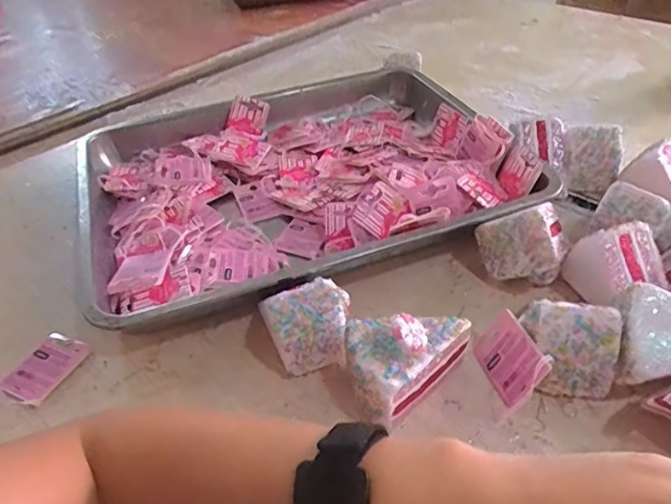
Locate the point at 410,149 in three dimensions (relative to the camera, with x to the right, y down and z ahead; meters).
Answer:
(0.085, -0.116, 0.594)

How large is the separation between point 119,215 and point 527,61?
0.657 m

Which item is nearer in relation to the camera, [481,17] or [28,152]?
[28,152]

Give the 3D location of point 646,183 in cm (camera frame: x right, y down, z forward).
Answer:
(29.3, -6.5, 49.2)

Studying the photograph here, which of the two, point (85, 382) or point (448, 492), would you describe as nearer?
point (448, 492)

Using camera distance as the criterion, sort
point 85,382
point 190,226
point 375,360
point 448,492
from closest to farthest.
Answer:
1. point 448,492
2. point 375,360
3. point 85,382
4. point 190,226

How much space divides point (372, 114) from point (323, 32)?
417 mm

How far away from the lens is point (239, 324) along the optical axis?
17.56 inches

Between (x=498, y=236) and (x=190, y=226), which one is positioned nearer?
(x=498, y=236)

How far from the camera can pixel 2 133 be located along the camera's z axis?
0.777 metres

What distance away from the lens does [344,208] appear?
510 mm

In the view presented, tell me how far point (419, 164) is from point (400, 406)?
0.296 m

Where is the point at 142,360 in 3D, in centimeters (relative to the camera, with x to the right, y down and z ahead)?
(-15.5, 8.8, 42.1)

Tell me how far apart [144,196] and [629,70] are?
28.71 inches

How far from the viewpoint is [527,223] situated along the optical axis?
42.1 centimetres

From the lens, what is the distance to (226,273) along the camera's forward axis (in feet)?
1.516

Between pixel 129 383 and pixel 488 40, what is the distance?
0.814 metres

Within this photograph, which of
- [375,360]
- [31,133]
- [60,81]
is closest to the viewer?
[375,360]

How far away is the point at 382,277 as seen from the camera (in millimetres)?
475

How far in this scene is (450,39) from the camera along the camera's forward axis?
0.930 meters

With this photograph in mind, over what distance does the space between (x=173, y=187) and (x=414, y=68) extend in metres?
0.369

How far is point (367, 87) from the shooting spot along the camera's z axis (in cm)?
72.6

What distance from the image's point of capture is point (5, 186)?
2.309 feet
